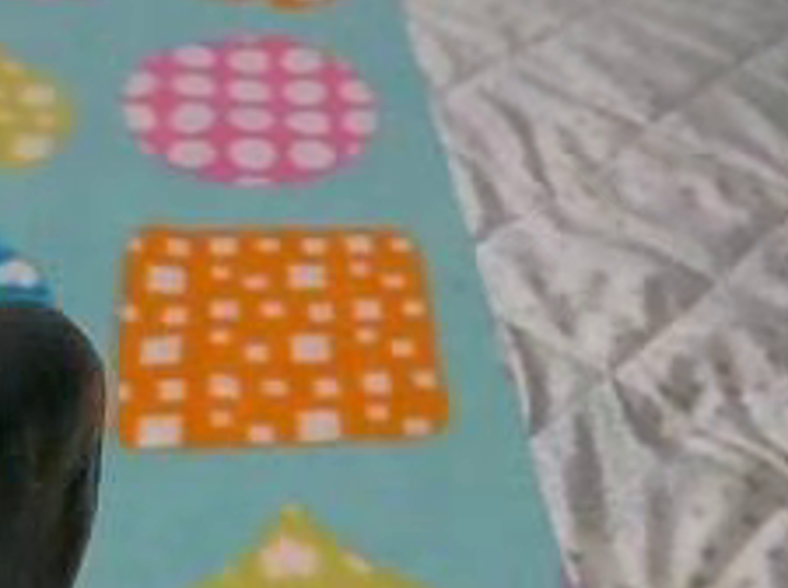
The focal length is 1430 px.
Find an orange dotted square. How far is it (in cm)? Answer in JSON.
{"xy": [264, 334], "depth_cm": 59.6}
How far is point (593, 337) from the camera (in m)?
0.62
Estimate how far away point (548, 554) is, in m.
0.52
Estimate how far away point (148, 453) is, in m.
0.54
